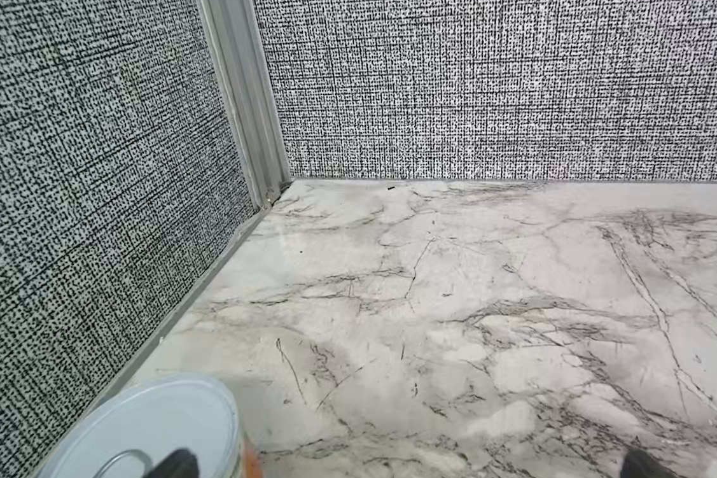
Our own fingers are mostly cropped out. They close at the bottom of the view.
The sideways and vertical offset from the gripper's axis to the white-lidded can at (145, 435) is 10.5 cm left and 6.4 cm down.
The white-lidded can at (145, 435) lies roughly 13.6 cm from the fingertips.
